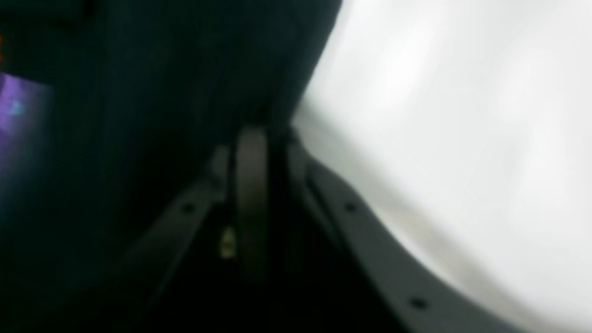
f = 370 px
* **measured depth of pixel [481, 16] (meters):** 0.127
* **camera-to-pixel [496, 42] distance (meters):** 0.125
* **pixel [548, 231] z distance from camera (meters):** 0.116
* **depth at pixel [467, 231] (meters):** 0.122
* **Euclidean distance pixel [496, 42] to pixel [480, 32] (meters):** 0.006
